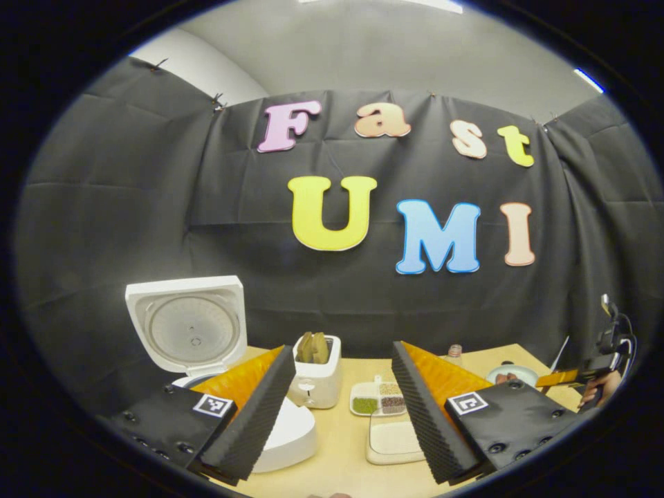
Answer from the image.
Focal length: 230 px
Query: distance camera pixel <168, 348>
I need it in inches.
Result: 13.0 inches
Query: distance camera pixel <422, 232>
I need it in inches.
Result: 31.8 inches
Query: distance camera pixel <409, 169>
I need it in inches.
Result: 32.1 inches
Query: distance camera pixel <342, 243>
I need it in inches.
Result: 33.9 inches
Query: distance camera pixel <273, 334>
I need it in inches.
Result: 35.9 inches
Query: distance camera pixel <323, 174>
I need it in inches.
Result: 34.5 inches
